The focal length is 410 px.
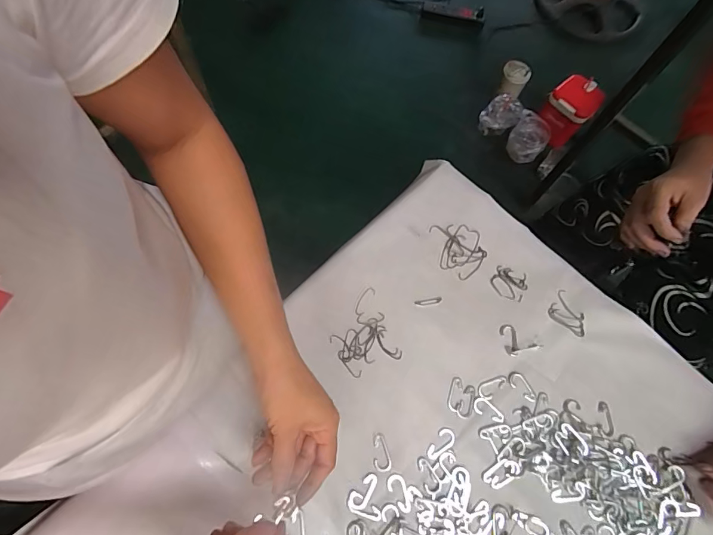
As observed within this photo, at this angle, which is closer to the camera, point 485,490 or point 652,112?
point 485,490

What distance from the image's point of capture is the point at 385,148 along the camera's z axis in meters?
1.84

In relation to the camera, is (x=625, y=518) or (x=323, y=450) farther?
(x=625, y=518)

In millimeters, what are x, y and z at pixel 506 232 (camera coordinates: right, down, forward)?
(197, -46, 543)

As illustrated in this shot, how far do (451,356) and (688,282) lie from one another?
0.42 m

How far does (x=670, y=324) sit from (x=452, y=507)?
0.45m

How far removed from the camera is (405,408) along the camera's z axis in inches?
18.12

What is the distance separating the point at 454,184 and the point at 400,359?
243mm

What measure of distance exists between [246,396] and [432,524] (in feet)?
0.76

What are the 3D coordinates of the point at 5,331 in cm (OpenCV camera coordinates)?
(-14.8, 2.7, 17.4)

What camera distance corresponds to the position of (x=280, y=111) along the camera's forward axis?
6.272 feet

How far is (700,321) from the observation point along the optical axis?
1.978ft

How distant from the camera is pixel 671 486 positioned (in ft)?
1.45

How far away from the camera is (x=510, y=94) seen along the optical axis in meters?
1.46

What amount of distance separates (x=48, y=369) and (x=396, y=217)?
401 mm

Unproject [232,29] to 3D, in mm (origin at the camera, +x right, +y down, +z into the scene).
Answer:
(-525, -1007, 1751)

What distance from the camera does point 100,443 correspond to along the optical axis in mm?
341

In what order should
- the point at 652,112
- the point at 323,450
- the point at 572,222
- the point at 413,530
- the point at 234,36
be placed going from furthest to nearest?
the point at 234,36 > the point at 652,112 > the point at 572,222 > the point at 413,530 > the point at 323,450

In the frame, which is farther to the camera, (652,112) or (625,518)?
(652,112)

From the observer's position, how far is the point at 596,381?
0.48 meters

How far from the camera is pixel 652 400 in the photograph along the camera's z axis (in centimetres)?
47.7

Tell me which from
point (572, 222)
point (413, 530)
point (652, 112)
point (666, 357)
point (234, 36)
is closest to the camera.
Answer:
point (413, 530)

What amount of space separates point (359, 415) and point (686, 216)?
1.433 feet
